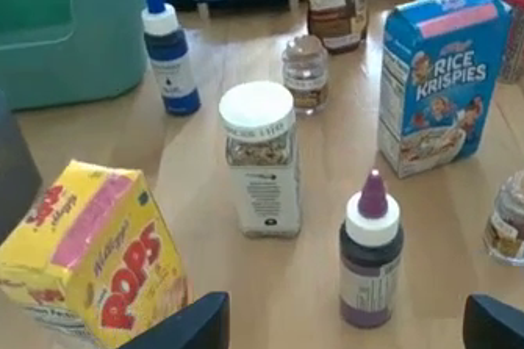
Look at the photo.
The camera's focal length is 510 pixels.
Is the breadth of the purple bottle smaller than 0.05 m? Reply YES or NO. YES
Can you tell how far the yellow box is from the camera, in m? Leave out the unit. 0.230
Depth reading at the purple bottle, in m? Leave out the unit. 0.268
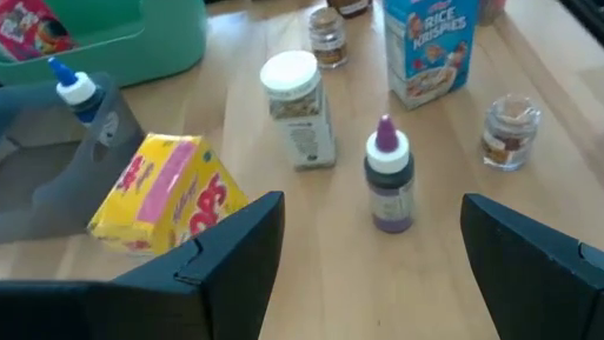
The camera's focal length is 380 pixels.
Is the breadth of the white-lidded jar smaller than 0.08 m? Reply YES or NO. YES
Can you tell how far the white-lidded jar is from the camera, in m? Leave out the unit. 0.302
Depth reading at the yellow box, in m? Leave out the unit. 0.219
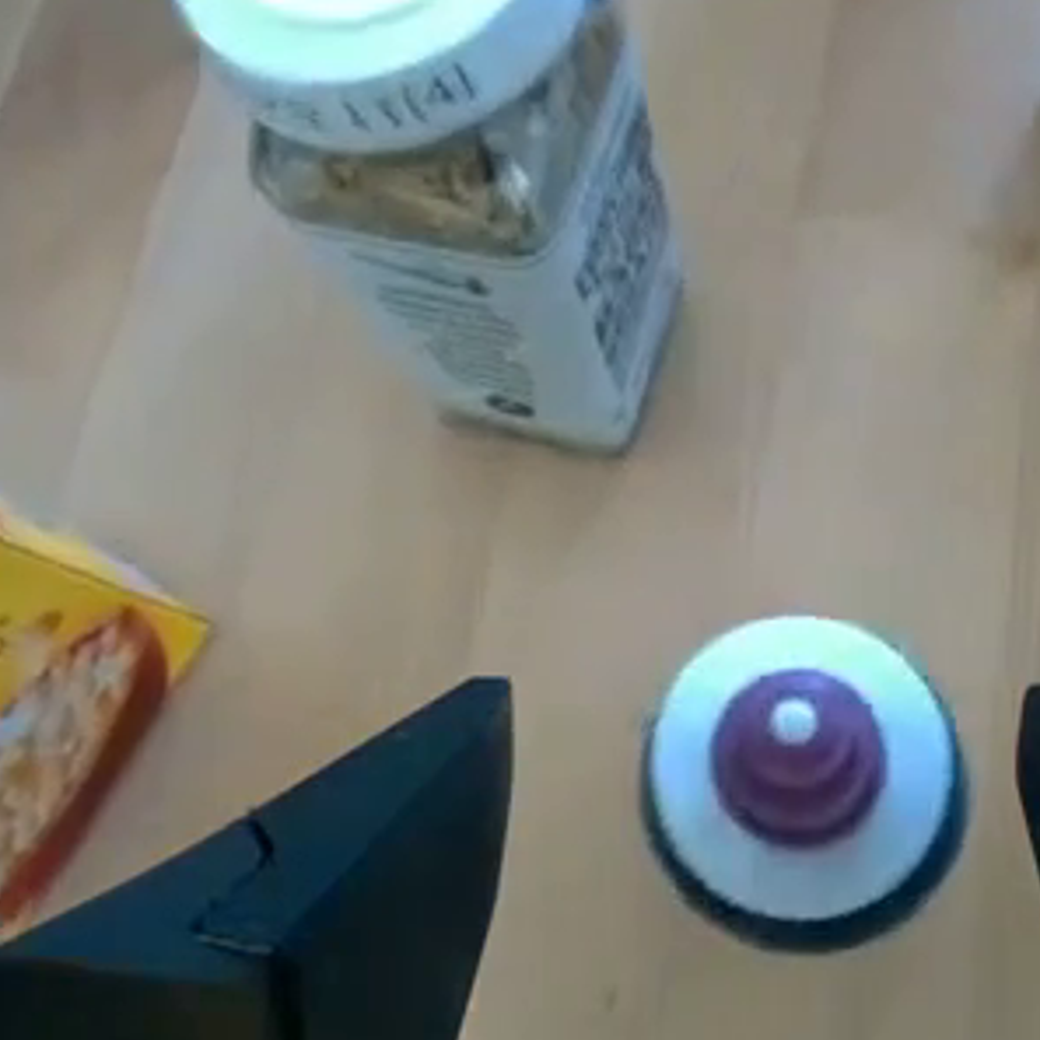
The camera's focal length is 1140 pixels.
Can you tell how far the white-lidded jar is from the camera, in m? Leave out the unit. 0.134
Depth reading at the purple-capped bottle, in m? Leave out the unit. 0.093
